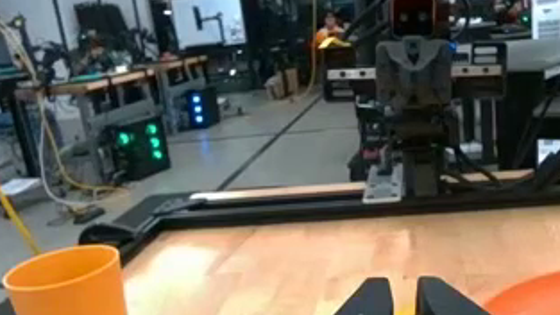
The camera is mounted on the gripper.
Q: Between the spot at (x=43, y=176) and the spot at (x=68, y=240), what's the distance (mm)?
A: 1239 millimeters
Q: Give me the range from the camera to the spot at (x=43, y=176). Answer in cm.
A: 480.5 centimeters
